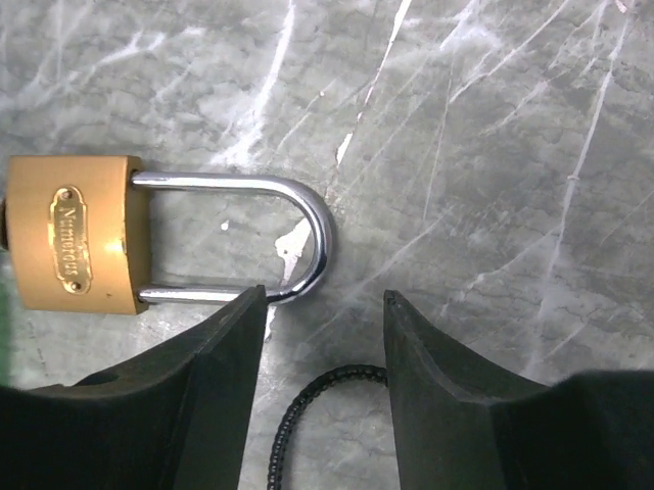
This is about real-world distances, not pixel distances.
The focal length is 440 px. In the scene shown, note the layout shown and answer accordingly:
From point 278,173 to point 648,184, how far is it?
12.4 cm

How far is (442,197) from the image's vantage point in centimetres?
15.1

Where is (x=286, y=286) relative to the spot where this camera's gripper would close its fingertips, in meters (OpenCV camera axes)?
(-0.013, -0.003, 0.012)

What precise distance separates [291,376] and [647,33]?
166mm

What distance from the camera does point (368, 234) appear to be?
0.512 ft

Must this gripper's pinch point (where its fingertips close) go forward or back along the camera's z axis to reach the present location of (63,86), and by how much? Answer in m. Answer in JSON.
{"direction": "forward", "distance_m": 0.021}

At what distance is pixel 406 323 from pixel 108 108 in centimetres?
13.7

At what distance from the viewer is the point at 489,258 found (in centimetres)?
15.0

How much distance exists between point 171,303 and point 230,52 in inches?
3.75

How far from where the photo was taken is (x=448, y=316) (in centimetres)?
15.4

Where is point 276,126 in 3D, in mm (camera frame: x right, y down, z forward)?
(-18, -42, 158)

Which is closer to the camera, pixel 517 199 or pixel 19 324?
pixel 517 199

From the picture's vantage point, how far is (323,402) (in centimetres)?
16.4

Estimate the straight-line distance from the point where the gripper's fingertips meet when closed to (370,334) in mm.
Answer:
24

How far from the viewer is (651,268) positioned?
142 mm

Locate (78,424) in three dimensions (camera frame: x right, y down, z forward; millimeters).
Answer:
(-27, 19, 48)

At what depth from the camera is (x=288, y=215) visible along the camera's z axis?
160 mm

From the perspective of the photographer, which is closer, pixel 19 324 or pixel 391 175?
pixel 391 175

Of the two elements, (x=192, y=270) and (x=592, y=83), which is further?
(x=192, y=270)

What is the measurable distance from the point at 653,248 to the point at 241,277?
0.141m

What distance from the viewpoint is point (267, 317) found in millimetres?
154

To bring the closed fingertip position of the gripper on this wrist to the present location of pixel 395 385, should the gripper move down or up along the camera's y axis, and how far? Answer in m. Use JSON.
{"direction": "down", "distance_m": 0.018}

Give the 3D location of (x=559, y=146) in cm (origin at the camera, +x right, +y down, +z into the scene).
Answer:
(7.7, -3.3, 14.4)

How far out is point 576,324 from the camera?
14.7 centimetres
